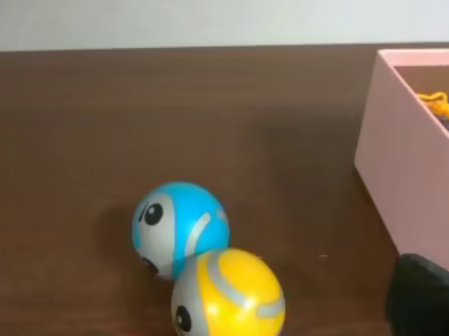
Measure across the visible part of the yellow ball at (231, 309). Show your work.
Physical span ~ 5.5 cm
Edges: (171, 309), (284, 309)
Span in the image = 284 - 171 = 113 px
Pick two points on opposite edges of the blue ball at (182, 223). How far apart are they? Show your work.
Physical span ~ 5.7 cm
Edges: (137, 252), (218, 201)
Span in the image = sqrt((218 - 137)**2 + (252 - 201)**2) = 96 px
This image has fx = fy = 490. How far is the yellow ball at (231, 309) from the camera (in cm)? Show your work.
Depth = focal length * physical span / span in the image = 490 * 5.5 / 113 = 23.8 cm
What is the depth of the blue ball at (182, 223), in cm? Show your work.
Depth = focal length * physical span / span in the image = 490 * 5.7 / 96 = 29.1 cm
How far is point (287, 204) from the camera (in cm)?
36.4
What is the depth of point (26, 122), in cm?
47.9
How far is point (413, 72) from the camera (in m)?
0.352
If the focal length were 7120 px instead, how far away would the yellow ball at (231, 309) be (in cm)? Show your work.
Depth = focal length * physical span / span in the image = 7120 * 5.5 / 113 = 346.5 cm
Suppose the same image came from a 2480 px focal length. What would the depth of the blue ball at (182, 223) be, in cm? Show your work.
Depth = focal length * physical span / span in the image = 2480 * 5.7 / 96 = 147.2 cm
